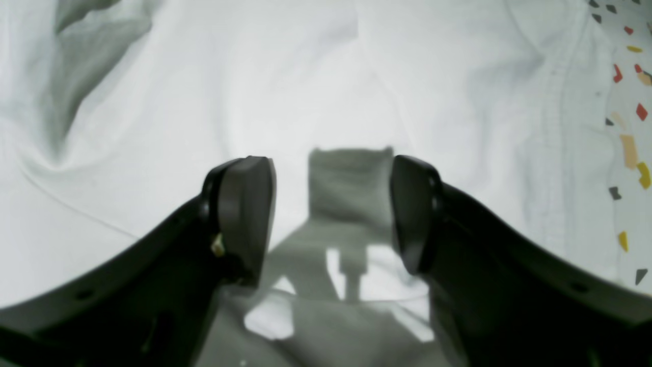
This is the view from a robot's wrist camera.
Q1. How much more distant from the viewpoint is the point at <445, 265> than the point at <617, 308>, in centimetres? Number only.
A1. 3.4

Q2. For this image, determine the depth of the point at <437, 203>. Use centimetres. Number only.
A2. 7.7

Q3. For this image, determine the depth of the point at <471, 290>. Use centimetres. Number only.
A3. 7.0

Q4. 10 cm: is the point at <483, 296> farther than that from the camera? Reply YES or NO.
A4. NO

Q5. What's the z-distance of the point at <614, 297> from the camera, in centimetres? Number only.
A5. 4.7

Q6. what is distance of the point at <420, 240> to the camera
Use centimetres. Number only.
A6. 8.4

